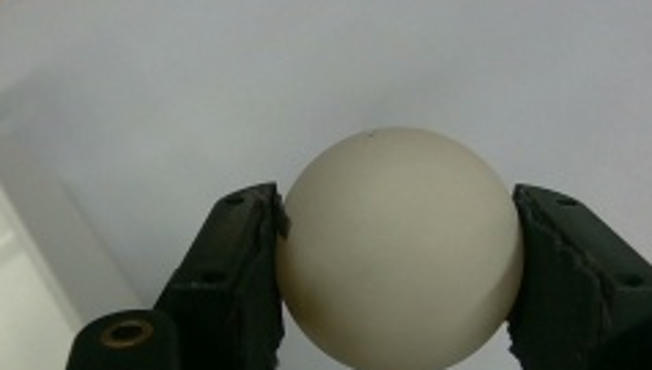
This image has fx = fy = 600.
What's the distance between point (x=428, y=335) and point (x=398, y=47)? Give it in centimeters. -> roughly 21.1 cm
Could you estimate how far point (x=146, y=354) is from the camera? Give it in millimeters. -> Depth: 66 mm.
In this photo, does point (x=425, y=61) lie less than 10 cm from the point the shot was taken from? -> no
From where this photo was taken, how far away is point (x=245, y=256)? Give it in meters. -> Estimated at 0.082 m.
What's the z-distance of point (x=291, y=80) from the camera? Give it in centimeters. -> About 27.8 cm.
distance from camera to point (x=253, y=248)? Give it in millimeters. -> 86 mm, roughly.
